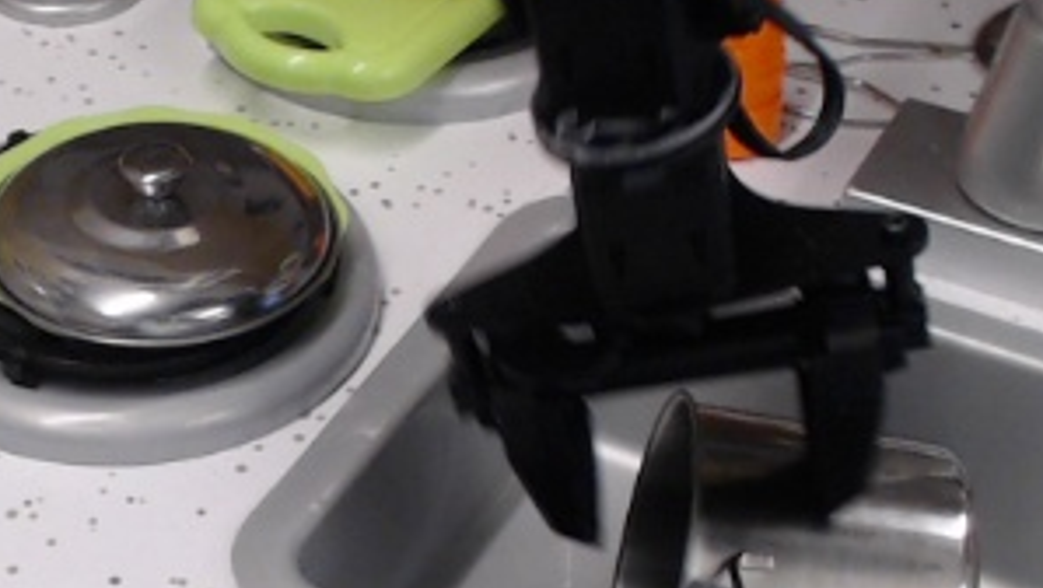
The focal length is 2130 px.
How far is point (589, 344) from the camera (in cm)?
46.8
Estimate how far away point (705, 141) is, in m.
0.405
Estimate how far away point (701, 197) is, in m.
0.422
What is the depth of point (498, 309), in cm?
45.6
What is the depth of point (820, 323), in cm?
45.4
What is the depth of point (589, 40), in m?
0.398
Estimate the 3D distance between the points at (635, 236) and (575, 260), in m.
0.031
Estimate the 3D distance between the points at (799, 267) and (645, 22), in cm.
7.5
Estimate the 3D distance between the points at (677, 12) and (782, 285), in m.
0.075
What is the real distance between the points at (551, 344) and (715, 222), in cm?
5.6
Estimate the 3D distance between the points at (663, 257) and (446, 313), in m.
0.050
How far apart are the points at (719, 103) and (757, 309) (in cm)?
6.4
